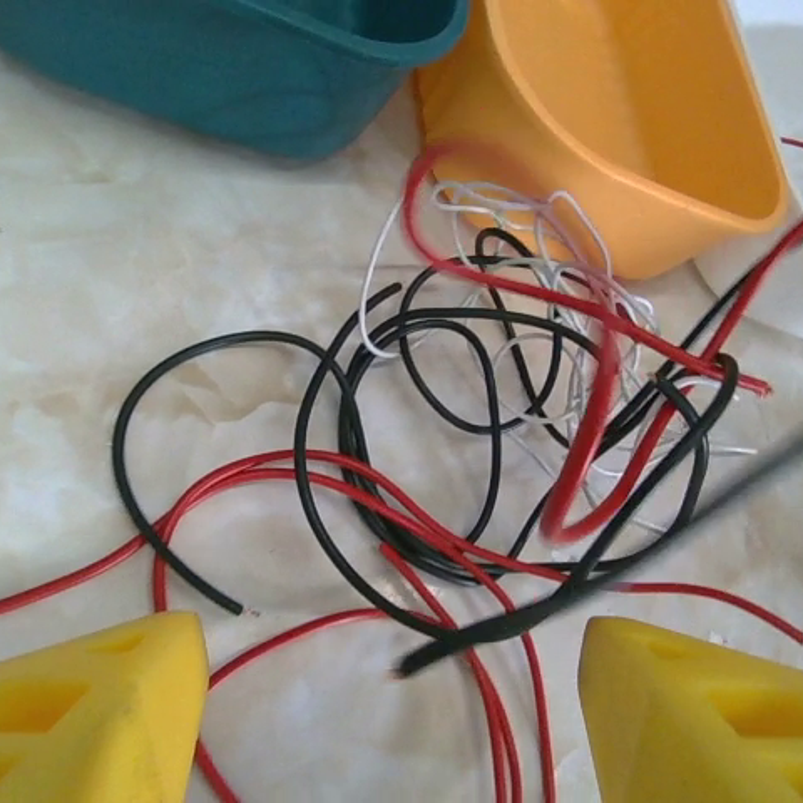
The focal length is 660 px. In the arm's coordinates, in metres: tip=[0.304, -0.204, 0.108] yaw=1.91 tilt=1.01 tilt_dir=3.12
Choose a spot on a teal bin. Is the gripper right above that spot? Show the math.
Teal bin: pixel (275, 76)
Where the gripper would land: (208, 681)
Error right in the picture ≈ -0.016 m, ignoring height (the point only appears right of the landing spot because of the viewpoint)
Error up in the picture ≈ 0.161 m
Picture right, in the arm's axes = (cos(yaw), sin(yaw)) = (cos(1.91), sin(1.91)) = (-0.333, 0.943)
Picture up, in the arm's axes = (-sin(yaw), cos(yaw)) = (-0.943, -0.333)
Move = error right * picture right + error up * picture up = -0.016 * (-0.333, 0.943) + 0.161 * (-0.943, -0.333) = (-0.146, -0.069) m
Target = tip + move = (0.304, -0.204) + (-0.146, -0.069) = (0.158, -0.273) m
Length of the move = sqrt((-0.146)^2 + (-0.069)^2) = 0.161 m
Lined up (within 0.02 m)? 0.161 >= 0.02, so no
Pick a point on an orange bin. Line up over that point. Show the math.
Orange bin: pixel (624, 104)
Where the gripper would land: (208, 681)
Error right in the picture ≈ 0.188 m
Error up in the picture ≈ 0.304 m
Picture right, in the arm's axes = (cos(yaw), sin(yaw)) = (cos(1.91), sin(1.91)) = (-0.333, 0.943)
Picture up, in the arm's axes = (-sin(yaw), cos(yaw)) = (-0.943, -0.333)
Move = error right * picture right + error up * picture up = 0.188 * (-0.333, 0.943) + 0.304 * (-0.943, -0.333) = (-0.349, 0.076) m
Target = tip + move = (0.304, -0.204) + (-0.349, 0.076) = (-0.045, -0.128) m
Length of the move = sqrt((-0.349)^2 + 0.076^2) = 0.357 m
Already lined up (within 0.02 m)? 0.357 >= 0.02, so no
